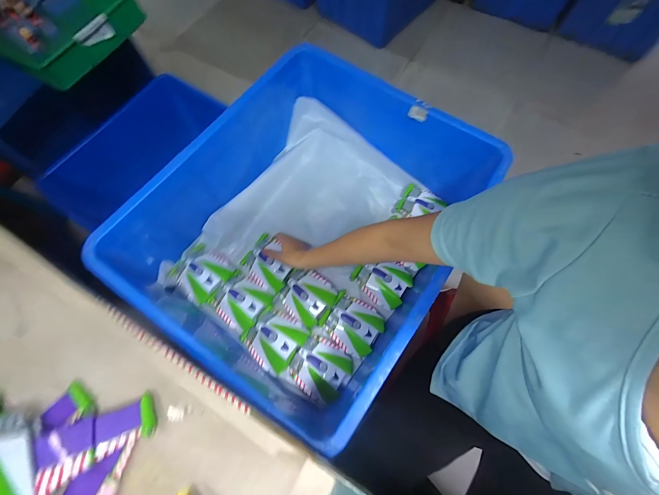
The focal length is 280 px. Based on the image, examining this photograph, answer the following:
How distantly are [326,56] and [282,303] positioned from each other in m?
0.53

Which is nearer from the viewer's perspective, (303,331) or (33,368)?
(33,368)

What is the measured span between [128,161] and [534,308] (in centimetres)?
133.2

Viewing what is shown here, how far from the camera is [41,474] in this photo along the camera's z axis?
0.27 m

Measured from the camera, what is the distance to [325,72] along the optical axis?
1.985ft

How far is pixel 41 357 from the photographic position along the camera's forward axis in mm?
343

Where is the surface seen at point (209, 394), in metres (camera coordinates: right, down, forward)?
(-0.139, 0.170, 0.330)

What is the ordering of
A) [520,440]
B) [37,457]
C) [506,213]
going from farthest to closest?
[520,440] > [37,457] > [506,213]

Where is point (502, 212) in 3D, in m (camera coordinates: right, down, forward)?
(0.147, -0.029, 0.242)

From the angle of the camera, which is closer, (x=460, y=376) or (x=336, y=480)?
(x=336, y=480)

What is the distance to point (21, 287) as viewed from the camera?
1.217 ft

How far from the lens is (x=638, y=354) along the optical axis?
17.7cm

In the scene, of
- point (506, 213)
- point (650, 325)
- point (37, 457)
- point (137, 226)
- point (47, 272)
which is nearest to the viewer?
point (650, 325)

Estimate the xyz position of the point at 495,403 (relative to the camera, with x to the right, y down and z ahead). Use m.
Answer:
(0.219, 0.206, 0.376)

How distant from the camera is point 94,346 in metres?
0.35

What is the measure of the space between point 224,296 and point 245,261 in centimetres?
8.9

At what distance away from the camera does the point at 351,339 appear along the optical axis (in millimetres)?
594

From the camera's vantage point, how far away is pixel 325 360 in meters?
0.56

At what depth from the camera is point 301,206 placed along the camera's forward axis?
0.70m

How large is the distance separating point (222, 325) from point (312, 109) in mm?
538

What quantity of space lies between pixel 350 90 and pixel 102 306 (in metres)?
0.59

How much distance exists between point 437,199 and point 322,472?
582mm

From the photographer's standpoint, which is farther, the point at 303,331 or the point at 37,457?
the point at 303,331
